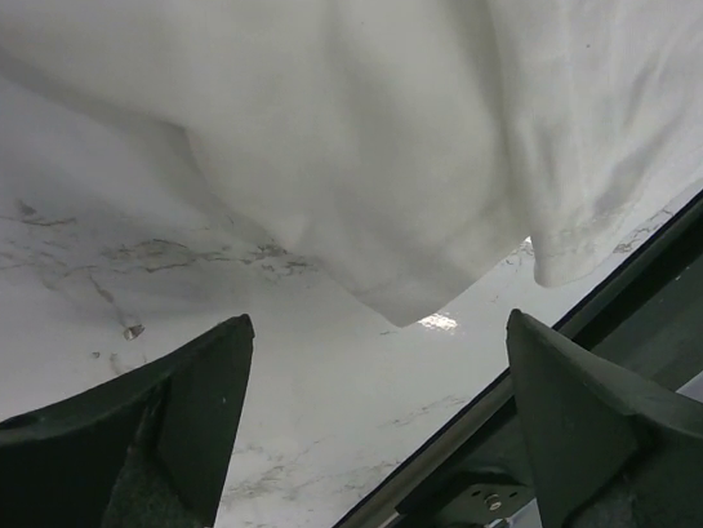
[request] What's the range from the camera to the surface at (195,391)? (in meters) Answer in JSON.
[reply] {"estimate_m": 0.105}
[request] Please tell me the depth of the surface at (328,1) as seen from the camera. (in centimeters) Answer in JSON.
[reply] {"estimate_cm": 10.7}
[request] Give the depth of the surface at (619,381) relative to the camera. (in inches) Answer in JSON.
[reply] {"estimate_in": 3.5}
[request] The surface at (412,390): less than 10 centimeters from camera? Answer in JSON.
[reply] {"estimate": false}
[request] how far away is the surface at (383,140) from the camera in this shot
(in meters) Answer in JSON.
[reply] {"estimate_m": 0.124}
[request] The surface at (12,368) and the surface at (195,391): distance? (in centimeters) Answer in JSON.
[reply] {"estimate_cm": 8.1}
